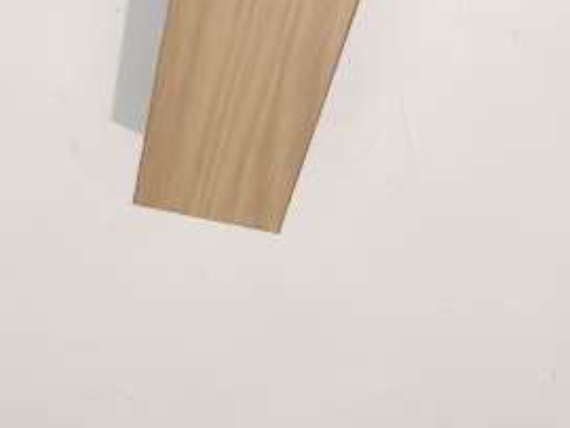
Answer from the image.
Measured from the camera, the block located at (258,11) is 25.2 cm away.
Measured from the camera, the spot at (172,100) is 26.9 cm away.
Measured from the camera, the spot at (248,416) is 44.5 cm away.
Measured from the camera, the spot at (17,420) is 44.3 cm away.
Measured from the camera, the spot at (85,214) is 35.7 cm away.
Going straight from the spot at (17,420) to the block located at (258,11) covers 30.6 cm.
